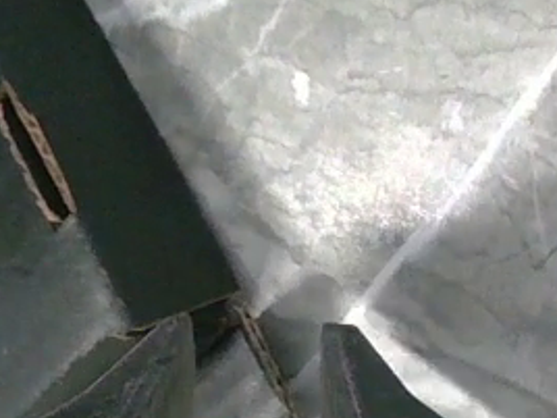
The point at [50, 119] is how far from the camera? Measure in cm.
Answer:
17.6 centimeters.
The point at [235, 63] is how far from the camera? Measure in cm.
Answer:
16.9 centimeters.
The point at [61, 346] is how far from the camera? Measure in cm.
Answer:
17.7 centimeters.
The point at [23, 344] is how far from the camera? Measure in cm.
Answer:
18.7 centimeters.
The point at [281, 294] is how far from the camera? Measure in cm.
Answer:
17.3 centimeters.
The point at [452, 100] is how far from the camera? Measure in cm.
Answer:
14.0 centimeters.
